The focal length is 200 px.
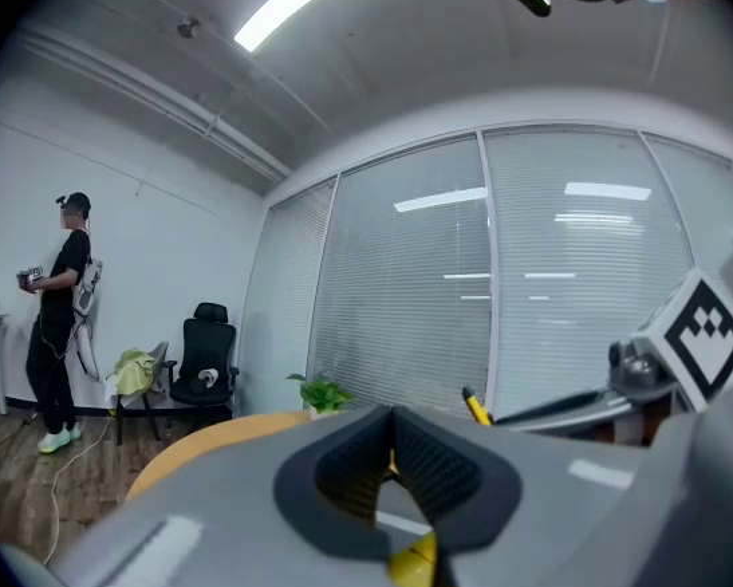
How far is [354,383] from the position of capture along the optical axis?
3.438 ft

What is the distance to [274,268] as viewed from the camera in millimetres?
1765

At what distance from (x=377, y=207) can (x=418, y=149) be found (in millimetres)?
507

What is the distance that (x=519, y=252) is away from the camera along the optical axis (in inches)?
29.59

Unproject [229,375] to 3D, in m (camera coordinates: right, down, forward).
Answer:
(-1.374, 0.798, 1.731)

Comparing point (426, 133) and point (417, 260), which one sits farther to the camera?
point (426, 133)

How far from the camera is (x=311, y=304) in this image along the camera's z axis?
136.3 cm

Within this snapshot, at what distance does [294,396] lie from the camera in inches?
50.80

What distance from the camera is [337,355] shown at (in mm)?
1152

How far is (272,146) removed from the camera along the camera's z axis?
2.193 m

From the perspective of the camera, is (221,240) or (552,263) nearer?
(552,263)

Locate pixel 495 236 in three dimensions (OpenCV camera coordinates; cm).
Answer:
(57.9, -26.8, 80.0)

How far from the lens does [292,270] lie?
1.583 meters

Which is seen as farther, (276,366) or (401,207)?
(276,366)

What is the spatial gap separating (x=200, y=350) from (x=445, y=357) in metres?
2.103

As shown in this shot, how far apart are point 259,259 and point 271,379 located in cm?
121.8

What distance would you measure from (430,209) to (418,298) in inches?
19.71
